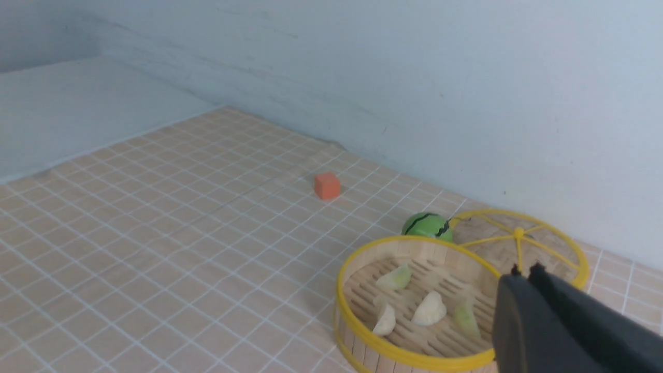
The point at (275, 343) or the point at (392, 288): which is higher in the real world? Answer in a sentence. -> Of the point at (275, 343) and the point at (392, 288), the point at (392, 288) is higher.
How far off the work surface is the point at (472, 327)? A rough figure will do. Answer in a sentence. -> The point at (472, 327) is 38 mm above the work surface.
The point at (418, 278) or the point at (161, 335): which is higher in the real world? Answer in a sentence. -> Of the point at (418, 278) and the point at (161, 335), the point at (418, 278) is higher.
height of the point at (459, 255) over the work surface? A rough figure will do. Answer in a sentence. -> Relative to the work surface, the height of the point at (459, 255) is 52 mm.
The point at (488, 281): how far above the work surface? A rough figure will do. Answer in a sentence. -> Measured up from the work surface, the point at (488, 281) is at 44 mm.
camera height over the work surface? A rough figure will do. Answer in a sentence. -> The camera is 469 mm above the work surface.
